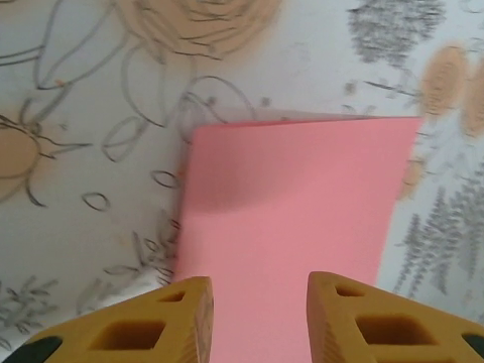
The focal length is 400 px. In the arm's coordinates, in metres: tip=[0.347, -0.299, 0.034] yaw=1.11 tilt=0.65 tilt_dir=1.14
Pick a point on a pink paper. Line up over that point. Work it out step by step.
Pink paper: at (288, 200)
Where the gripper would land: (215, 250)
Gap right in the picture ≈ 0.026 m
Gap up in the picture ≈ 0.007 m
Picture right, in the arm's axes = (cos(yaw), sin(yaw)) = (cos(1.11), sin(1.11)) = (0.445, 0.896)
Picture up, in the arm's axes = (-sin(yaw), cos(yaw)) = (-0.896, 0.445)
Move = gap right × picture right + gap up × picture up = 0.026 × (0.445, 0.896) + 0.007 × (-0.896, 0.445) = (0.005, 0.026) m
Target = tip + move = (0.347, -0.299) + (0.005, 0.026) = (0.352, -0.273) m
Length of the move = √(0.005² + 0.026²) = 0.026 m
Already lined up (within 0.02 m)? 0.026 ≥ 0.02, so no
